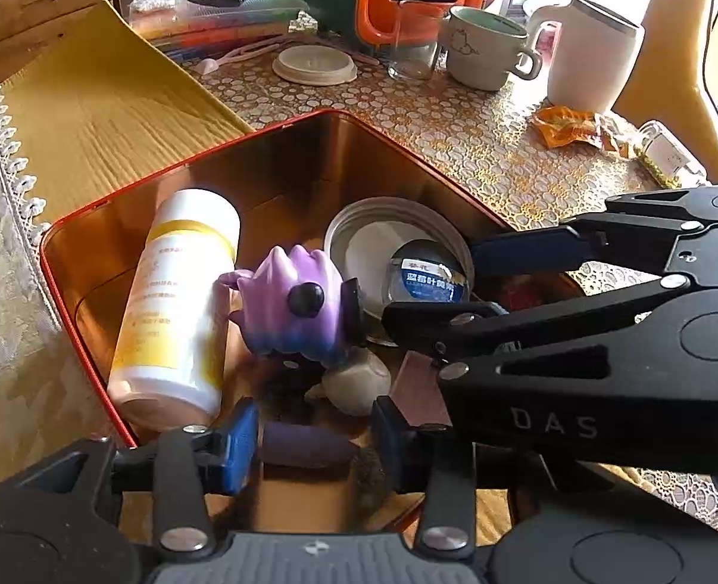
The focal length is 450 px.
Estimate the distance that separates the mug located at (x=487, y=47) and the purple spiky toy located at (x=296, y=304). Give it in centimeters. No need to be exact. 38 centimeters
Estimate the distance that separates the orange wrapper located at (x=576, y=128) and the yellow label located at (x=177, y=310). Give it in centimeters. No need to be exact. 40 centimeters
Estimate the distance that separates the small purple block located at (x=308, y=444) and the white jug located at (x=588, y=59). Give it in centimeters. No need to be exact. 46 centimeters
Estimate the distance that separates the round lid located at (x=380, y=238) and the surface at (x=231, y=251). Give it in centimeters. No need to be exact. 7 centimeters
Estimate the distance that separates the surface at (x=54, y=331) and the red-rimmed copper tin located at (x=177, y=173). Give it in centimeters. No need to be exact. 11 centimeters
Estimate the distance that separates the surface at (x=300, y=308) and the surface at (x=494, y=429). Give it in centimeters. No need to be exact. 8 centimeters
